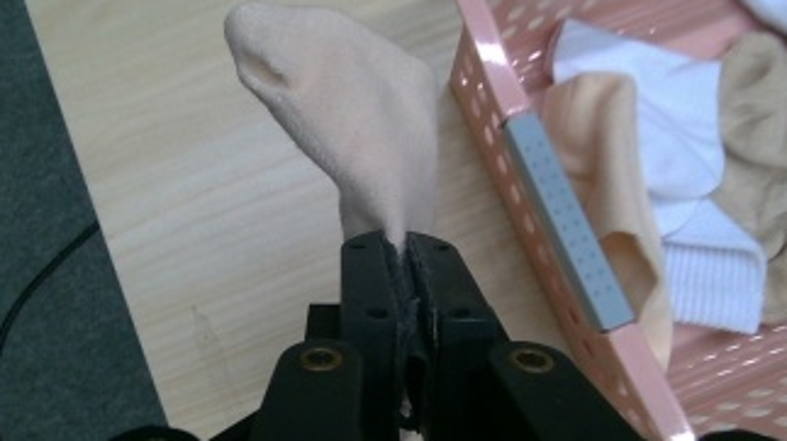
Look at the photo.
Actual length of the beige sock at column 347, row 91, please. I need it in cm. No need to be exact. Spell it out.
Seven centimetres
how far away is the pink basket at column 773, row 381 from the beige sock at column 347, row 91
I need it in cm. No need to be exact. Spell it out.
Twenty-four centimetres
